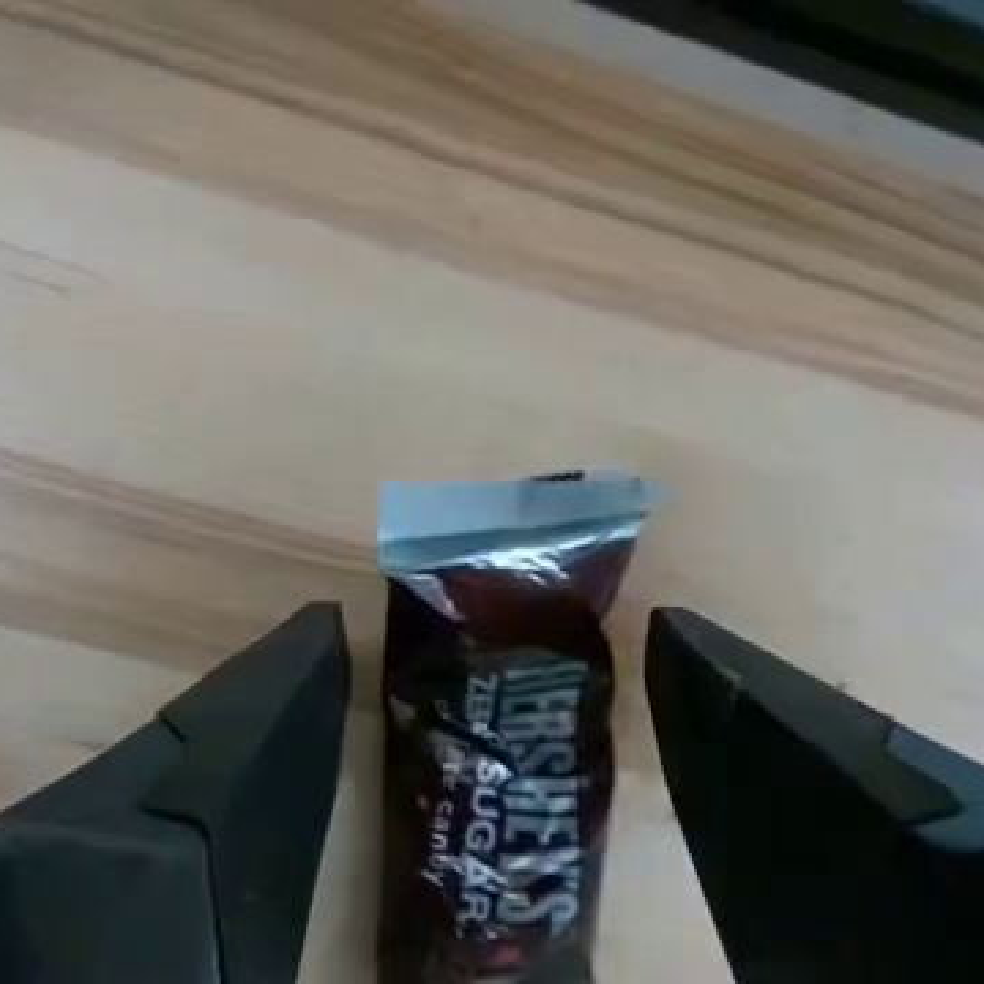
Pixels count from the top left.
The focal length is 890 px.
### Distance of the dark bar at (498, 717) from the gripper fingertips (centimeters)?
1.4 centimeters

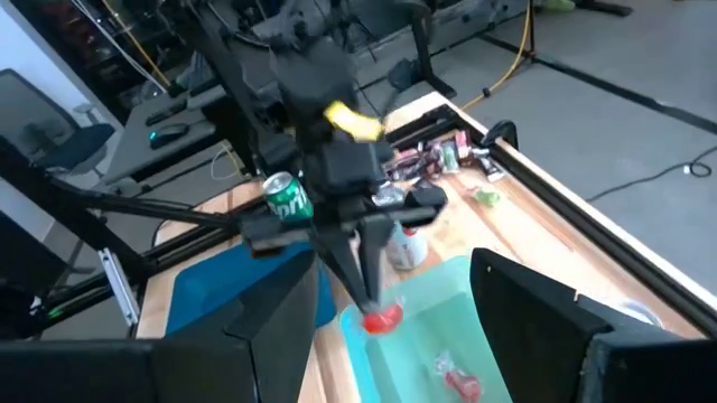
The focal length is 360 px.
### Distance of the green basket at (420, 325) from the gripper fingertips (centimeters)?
40.8 centimeters

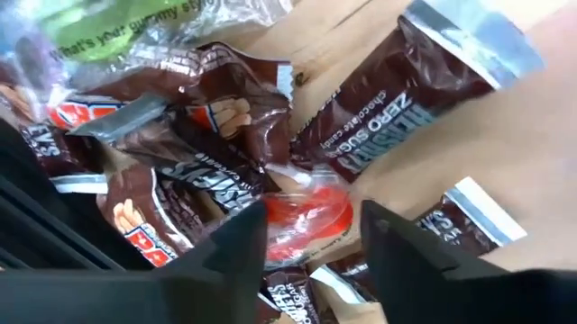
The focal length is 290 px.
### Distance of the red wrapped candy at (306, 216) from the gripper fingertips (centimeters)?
0.7 centimeters

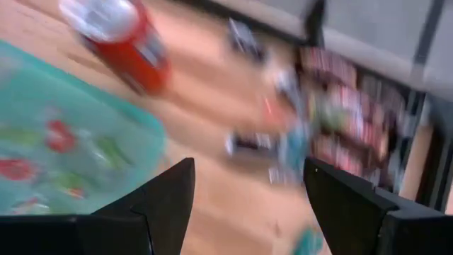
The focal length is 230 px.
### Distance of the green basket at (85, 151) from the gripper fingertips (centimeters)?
26.2 centimeters

